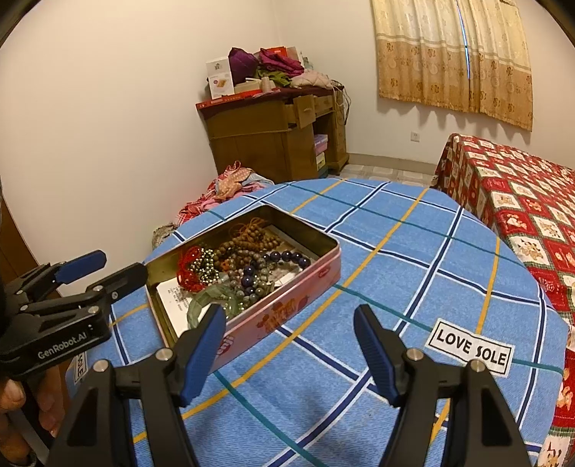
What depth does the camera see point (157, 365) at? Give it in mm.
61 mm.
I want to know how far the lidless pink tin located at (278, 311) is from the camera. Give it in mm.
209 mm.
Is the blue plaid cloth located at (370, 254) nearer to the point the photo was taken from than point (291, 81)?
Yes.
